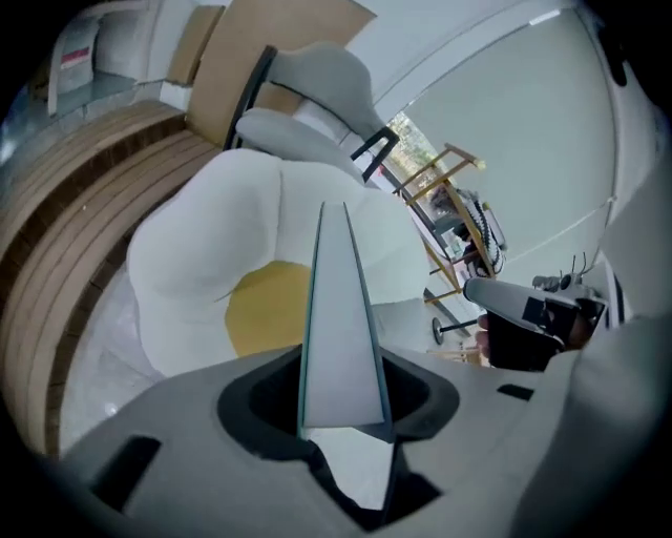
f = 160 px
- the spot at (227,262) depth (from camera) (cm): 30.2
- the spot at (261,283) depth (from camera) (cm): 39.5
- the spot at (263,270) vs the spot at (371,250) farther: spot at (371,250)
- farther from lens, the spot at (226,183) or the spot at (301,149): spot at (301,149)
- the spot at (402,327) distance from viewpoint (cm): 54.9
